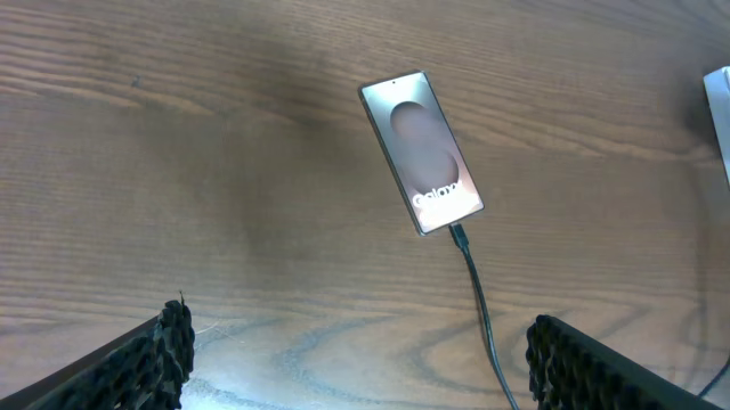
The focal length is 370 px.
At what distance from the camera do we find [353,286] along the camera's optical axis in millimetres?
336

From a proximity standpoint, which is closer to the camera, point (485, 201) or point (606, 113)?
point (485, 201)

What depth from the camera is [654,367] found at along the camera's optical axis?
40.1 centimetres

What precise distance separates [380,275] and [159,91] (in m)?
0.258

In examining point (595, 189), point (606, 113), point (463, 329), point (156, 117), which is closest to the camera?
point (156, 117)

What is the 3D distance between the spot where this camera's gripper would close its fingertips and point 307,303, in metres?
0.239

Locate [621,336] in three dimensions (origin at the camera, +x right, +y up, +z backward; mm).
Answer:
(274, -142, -398)

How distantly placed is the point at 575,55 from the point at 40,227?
0.593 m

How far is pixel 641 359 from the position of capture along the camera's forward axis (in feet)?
1.308

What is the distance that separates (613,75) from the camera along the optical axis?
485 mm

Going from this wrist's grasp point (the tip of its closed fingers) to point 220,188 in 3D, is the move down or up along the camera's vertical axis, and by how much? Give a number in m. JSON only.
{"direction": "up", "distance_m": 0.049}

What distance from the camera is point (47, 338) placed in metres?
0.269

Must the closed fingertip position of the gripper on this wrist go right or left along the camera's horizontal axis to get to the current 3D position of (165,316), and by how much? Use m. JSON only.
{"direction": "left", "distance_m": 0.049}

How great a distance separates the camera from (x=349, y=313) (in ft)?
1.082

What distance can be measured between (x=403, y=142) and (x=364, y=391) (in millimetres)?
233

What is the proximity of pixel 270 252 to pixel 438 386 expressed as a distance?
195mm

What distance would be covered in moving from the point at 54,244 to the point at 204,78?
0.183 m

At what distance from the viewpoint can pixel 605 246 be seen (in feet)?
1.374

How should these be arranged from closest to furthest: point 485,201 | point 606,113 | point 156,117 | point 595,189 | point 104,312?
point 104,312 < point 156,117 < point 485,201 < point 595,189 < point 606,113

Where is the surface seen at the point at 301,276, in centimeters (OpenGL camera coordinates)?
(-5.9, -6.2, -32.6)

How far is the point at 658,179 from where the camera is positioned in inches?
18.27

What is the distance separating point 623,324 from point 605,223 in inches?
4.40

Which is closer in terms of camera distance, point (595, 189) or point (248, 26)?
point (248, 26)

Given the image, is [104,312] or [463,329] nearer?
[104,312]

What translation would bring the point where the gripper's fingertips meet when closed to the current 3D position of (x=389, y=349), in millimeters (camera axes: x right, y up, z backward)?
(20, -95, -237)

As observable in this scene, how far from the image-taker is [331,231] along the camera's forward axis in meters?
0.341

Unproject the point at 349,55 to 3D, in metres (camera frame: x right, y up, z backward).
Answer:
(-0.020, 0.157, -0.386)
